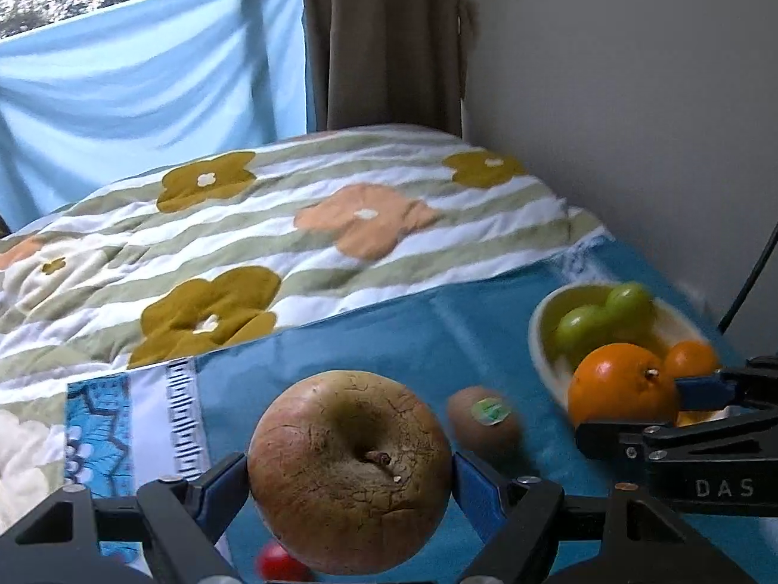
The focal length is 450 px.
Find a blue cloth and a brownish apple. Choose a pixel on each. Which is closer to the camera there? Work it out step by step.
Blue cloth: at (171, 78), depth ~ 116.2 cm
Brownish apple: at (350, 457), depth ~ 12.9 cm
Comparison: 12.9 < 116.2
Answer: brownish apple
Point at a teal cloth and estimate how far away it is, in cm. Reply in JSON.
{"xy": [439, 342], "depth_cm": 38.9}
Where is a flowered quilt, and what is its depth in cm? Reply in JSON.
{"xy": [233, 247], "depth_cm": 82.7}
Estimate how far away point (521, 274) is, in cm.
45.8
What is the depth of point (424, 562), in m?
0.258
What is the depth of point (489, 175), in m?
0.996
